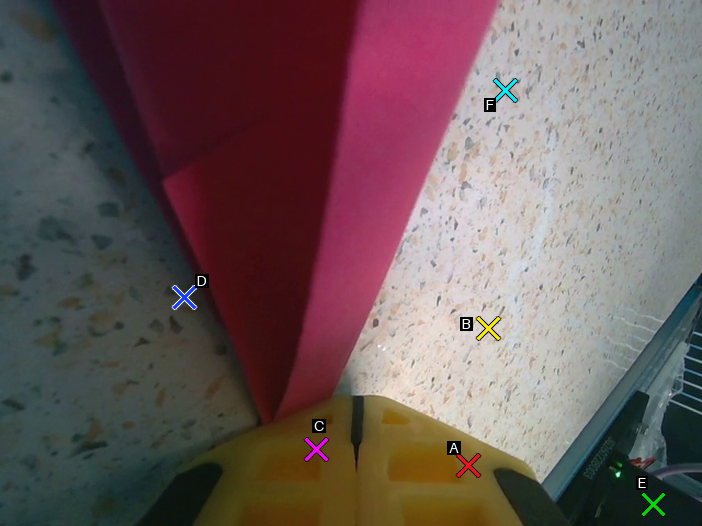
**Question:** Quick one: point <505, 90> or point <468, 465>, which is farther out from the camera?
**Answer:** point <505, 90>

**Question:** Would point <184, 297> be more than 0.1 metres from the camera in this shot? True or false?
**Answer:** False.

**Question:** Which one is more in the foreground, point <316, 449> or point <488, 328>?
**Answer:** point <316, 449>

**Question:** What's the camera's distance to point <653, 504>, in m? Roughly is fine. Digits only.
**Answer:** 0.29

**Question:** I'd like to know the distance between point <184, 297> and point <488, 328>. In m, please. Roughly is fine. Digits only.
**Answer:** 0.10

